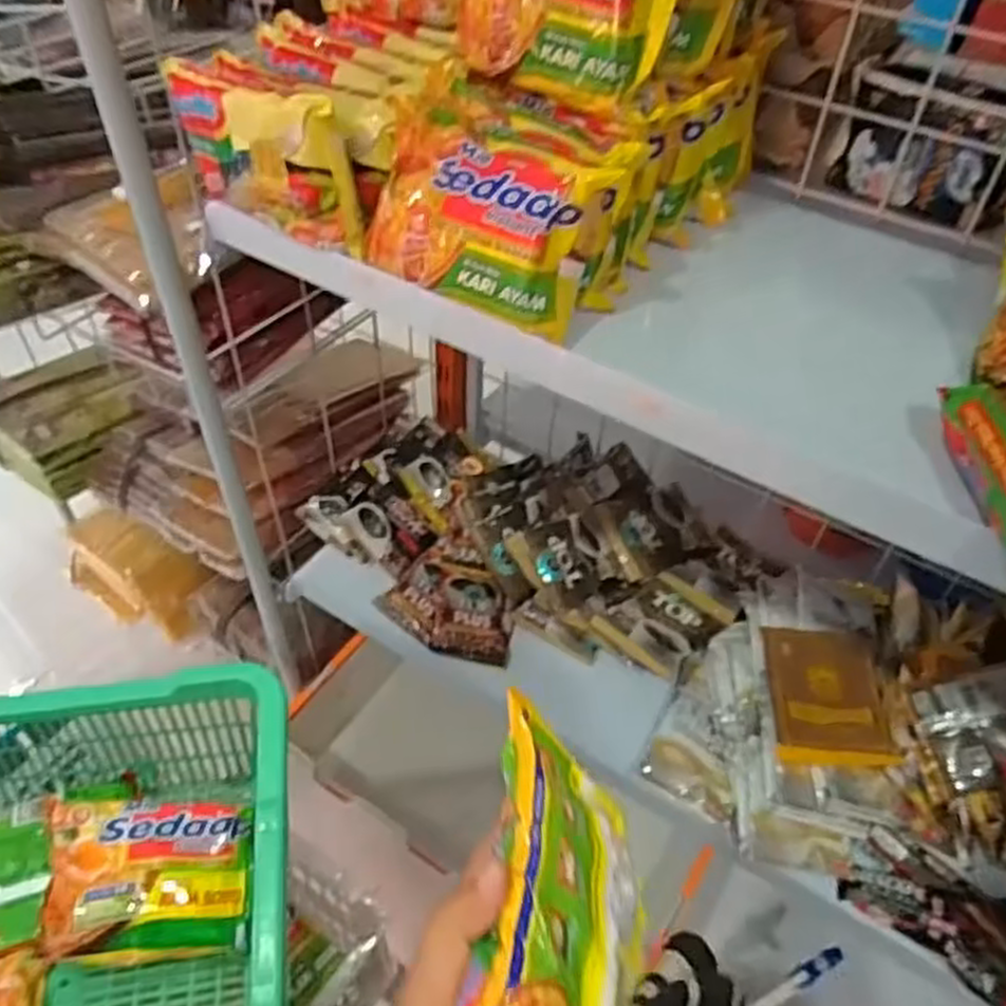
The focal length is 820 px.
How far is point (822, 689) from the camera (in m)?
0.671
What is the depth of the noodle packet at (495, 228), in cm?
46.3
